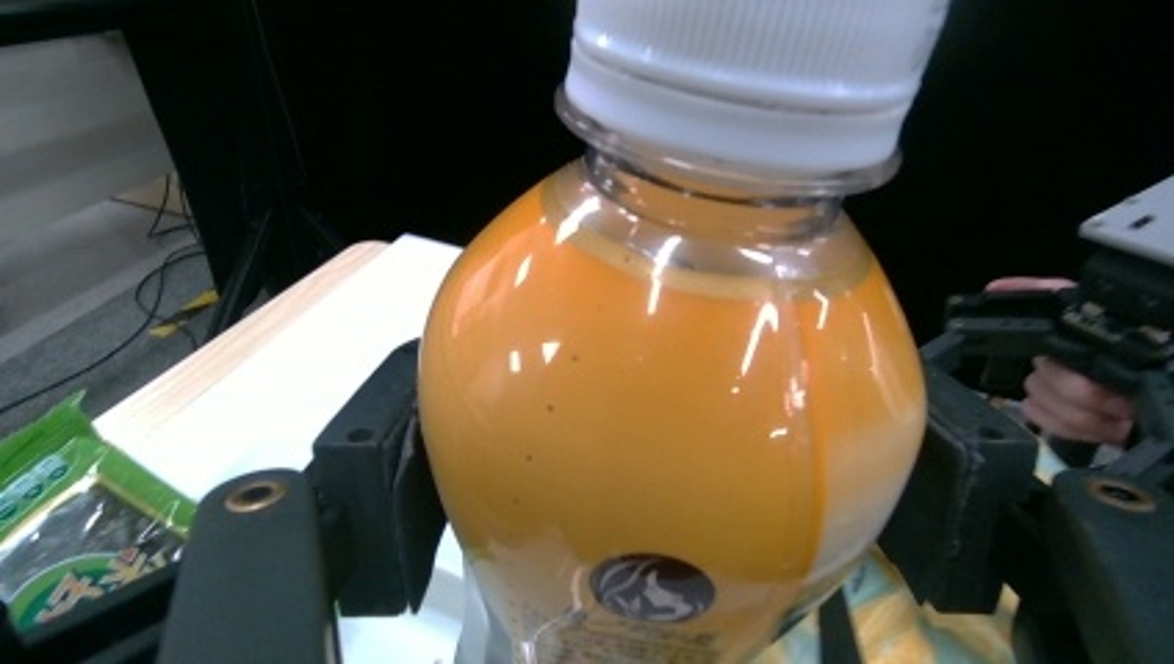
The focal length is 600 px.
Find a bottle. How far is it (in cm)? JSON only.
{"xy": [674, 388], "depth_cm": 5.7}
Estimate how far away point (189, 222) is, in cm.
180.5
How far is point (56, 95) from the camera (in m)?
1.27
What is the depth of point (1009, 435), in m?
0.07
